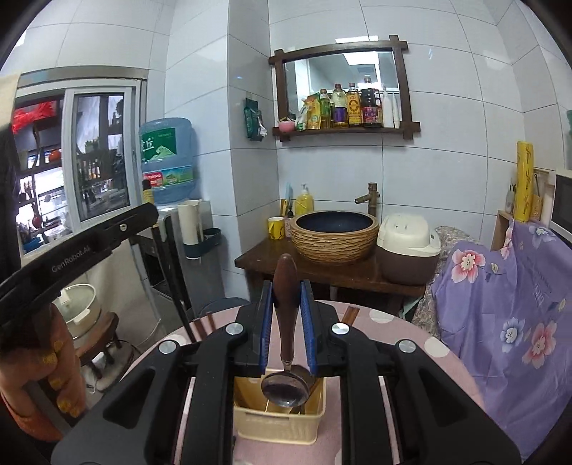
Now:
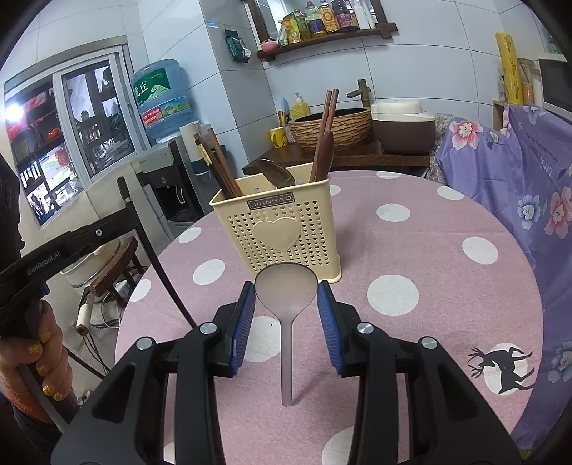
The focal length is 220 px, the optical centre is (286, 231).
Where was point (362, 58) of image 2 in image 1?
[378, 158]
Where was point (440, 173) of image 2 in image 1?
[432, 303]
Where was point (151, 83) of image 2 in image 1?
[158, 143]
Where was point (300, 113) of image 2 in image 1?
[303, 208]
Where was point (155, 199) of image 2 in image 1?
[141, 261]
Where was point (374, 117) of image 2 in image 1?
[379, 243]
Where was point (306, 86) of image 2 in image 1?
[315, 177]
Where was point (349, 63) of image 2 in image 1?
[363, 162]
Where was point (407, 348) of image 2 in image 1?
on the gripper
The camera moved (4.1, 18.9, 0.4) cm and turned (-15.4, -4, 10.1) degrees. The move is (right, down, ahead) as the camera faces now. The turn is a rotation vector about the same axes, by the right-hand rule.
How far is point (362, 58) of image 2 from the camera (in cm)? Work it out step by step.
Same point in image 1: (378, 158)
Lens distortion: too large to triangulate
Estimated depth ≈ 80.5 cm
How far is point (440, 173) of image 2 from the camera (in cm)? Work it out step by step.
Same point in image 1: (432, 303)
Lens distortion: too large to triangulate
Estimated depth ≈ 59.1 cm
